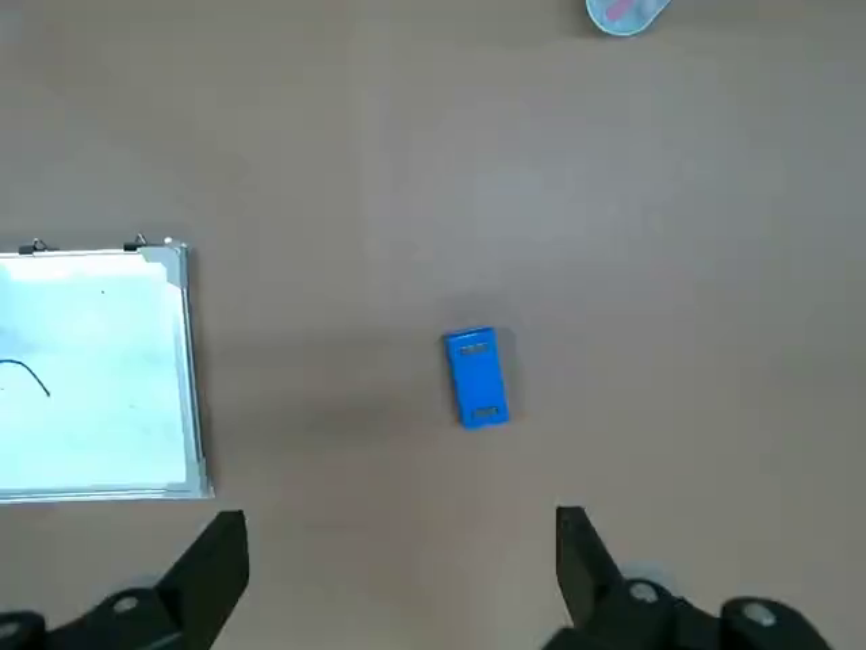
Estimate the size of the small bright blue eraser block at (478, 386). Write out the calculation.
True span ≈ 10.8 cm
Opposite edges: (468, 331), (485, 425)
Span in pixels = √((485 - 468)² + (425 - 331)²) = 96 px
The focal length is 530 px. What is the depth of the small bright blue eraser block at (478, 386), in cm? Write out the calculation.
Distance = focal length × true span / span in pixels = 530 × 10.8 / 96 = 59.6 cm
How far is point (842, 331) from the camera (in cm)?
60.1
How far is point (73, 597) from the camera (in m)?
0.648
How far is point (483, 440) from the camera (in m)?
0.620
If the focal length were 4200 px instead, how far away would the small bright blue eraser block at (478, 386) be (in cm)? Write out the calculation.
Distance = focal length × true span / span in pixels = 4200 × 10.8 / 96 = 472.5 cm
